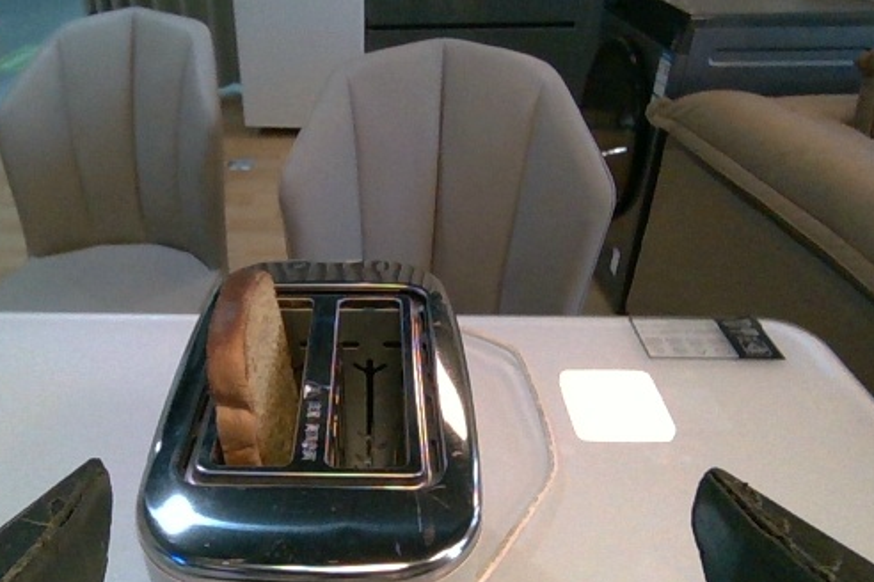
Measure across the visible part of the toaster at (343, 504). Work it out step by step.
Real size ≈ 14.3 cm
Edges: (139, 504), (480, 504)
Size in the image = 480 − 139 = 341 px
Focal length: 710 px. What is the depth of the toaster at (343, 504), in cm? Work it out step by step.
Distance from the camera = focal length × real size ÷ size in the image = 710 × 14.3 ÷ 341 = 29.8 cm
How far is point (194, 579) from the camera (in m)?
0.278
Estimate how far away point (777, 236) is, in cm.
130.3
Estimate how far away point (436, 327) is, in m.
0.403
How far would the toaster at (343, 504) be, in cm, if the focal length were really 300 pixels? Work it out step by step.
Distance from the camera = focal length × real size ÷ size in the image = 300 × 14.3 ÷ 341 = 12.6 cm
